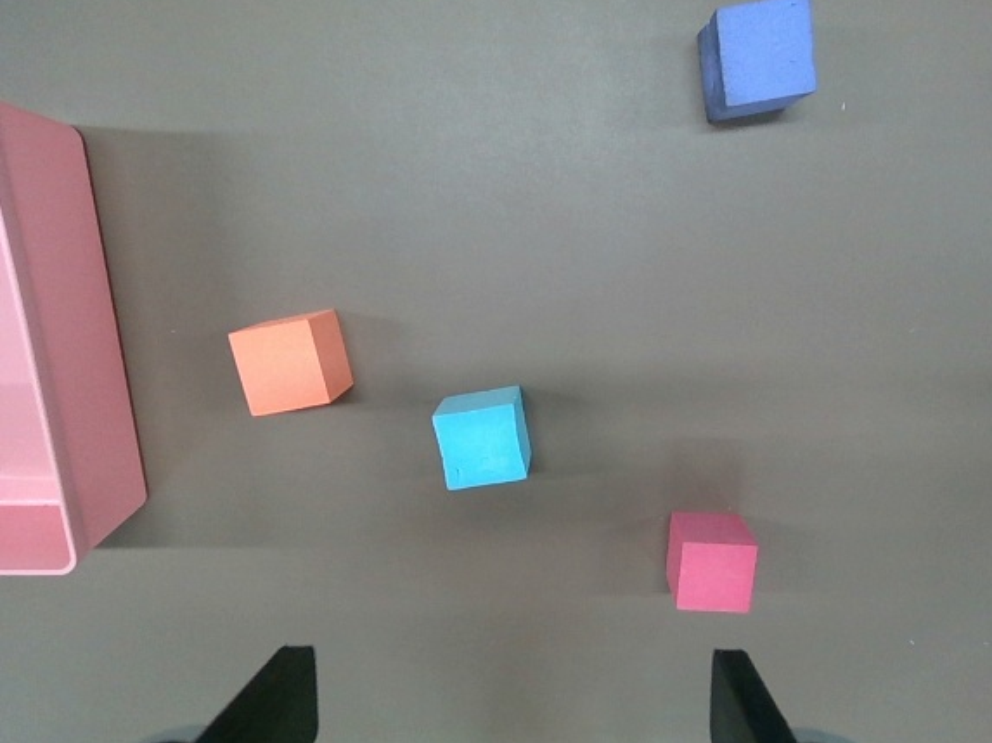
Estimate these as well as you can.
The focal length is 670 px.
Query: Sideways, where's the red cube seen at <714, 562> compared to the fingertips?
Result: 12.9 cm right
Query: Vertical offset of the orange cube seen at <289, 364> w.r.t. gripper axis, gripper frame.
Result: 6.8 cm up
Query: How far forward along the gripper's axis does the orange cube seen at <289, 364> sit relative to the gripper's fingertips?
Result: around 31.8 cm
Query: Along the gripper's forward direction, how far do the fingertips have left to the red cube seen at <714, 562>?
Result: around 34.7 cm
